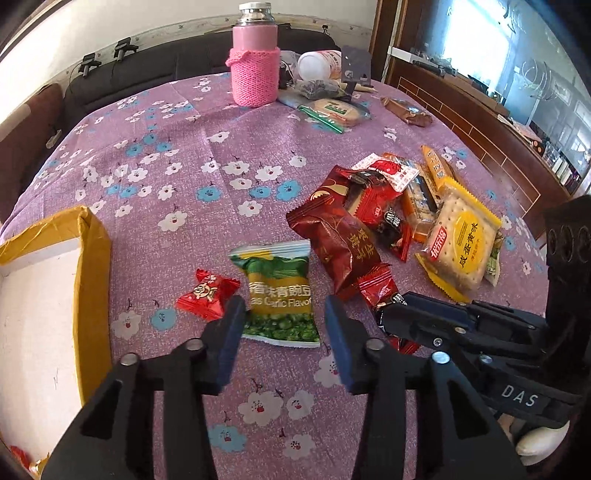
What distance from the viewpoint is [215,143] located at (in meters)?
0.236

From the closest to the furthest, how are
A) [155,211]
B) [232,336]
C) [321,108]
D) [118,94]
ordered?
[232,336]
[155,211]
[321,108]
[118,94]

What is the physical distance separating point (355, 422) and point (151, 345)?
0.138 m

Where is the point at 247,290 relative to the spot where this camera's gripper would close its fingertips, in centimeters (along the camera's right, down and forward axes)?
(-2.4, -0.3, 1.8)

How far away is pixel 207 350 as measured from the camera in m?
0.074

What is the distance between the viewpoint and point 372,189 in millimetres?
178

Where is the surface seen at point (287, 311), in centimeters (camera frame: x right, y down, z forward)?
(0.2, 4.0, 12.8)

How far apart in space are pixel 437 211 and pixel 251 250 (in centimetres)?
16.1

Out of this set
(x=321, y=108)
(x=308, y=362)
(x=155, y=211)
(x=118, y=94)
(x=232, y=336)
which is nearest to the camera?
(x=232, y=336)

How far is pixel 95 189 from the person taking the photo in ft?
0.640

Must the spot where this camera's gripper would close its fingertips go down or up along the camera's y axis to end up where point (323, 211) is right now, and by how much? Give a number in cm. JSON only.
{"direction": "up", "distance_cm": 5.6}

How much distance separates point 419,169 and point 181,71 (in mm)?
1260

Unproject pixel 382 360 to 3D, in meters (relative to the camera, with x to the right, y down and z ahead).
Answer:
(0.034, 0.041, 0.067)

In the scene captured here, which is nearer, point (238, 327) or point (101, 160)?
point (238, 327)

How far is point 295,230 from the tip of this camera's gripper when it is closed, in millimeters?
48

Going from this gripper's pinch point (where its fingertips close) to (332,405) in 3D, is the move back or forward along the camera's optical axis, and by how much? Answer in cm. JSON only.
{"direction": "back", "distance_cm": 2.2}

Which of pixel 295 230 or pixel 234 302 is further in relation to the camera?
pixel 295 230

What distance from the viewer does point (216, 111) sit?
27.8cm

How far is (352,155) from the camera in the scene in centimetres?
24.6

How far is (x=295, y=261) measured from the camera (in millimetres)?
137

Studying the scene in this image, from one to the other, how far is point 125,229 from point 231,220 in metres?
0.100

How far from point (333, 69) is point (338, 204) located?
40.0cm

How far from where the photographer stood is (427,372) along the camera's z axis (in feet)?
0.200

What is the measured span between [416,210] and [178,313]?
0.687 ft

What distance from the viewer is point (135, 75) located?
0.782 meters

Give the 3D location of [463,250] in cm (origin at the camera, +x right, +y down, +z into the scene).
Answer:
(14.6, 0.6, 14.4)
